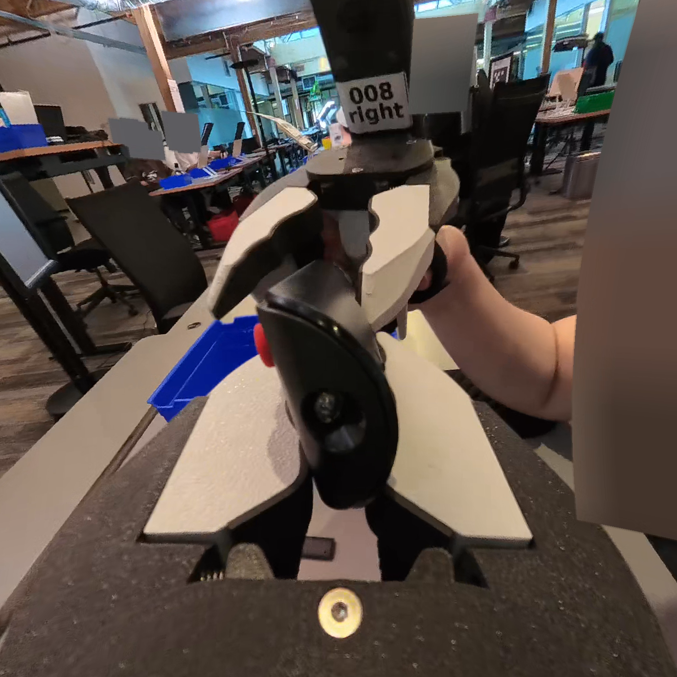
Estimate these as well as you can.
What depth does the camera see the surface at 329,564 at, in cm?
32.5 centimetres

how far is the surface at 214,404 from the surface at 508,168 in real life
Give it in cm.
231.8 centimetres

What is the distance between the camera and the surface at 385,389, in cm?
6.4 centimetres

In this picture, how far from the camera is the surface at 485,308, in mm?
307 millimetres

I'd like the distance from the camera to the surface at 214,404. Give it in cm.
9.1 centimetres

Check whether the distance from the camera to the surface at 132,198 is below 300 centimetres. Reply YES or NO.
YES

